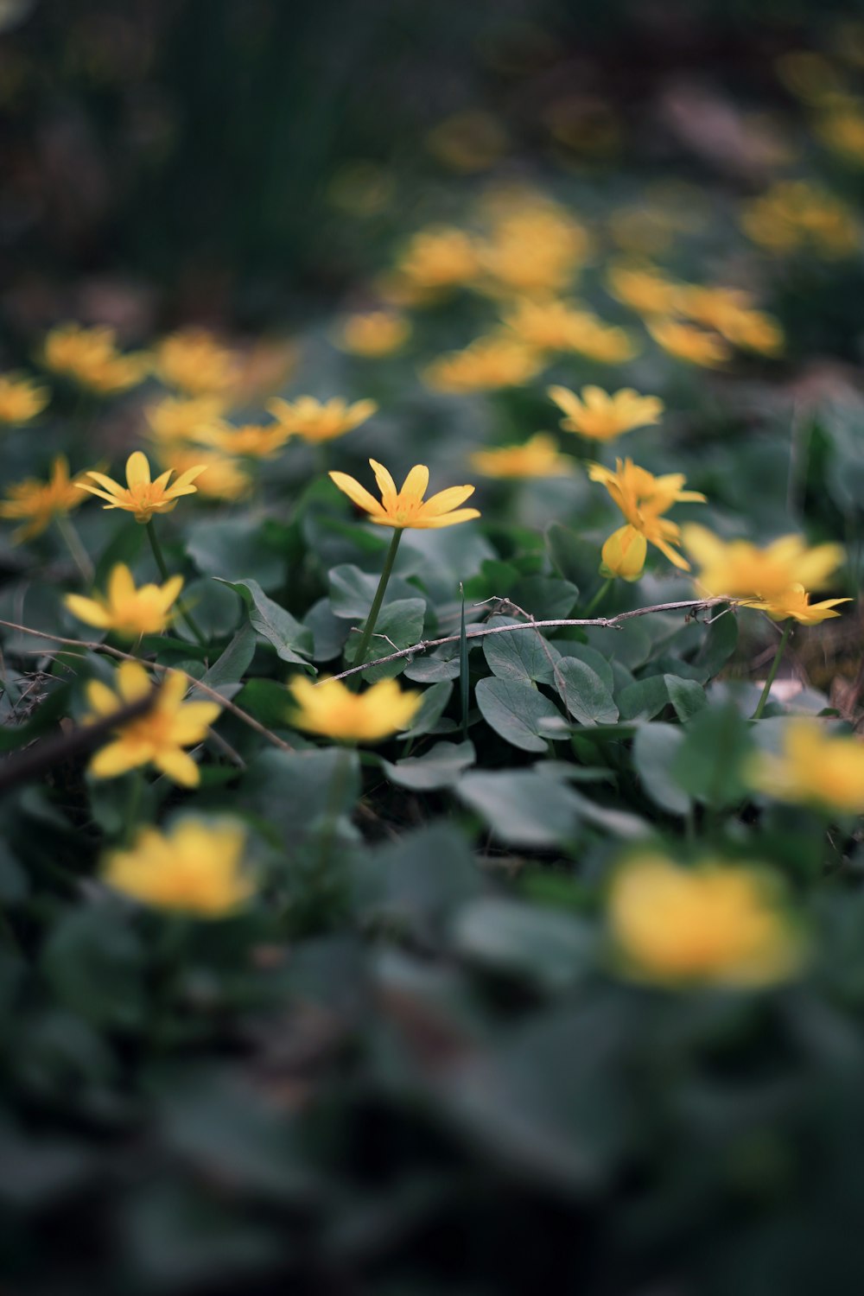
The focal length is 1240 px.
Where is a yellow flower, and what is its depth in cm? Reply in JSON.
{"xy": [700, 924], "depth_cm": 16.3}
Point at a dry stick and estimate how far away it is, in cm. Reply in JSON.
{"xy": [560, 622], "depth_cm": 26.5}
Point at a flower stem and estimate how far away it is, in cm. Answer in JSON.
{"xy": [378, 600], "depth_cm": 26.0}
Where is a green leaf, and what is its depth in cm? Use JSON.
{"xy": [524, 941], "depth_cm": 18.9}
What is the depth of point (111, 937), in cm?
20.3
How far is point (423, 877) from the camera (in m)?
0.209
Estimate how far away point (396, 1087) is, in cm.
17.6
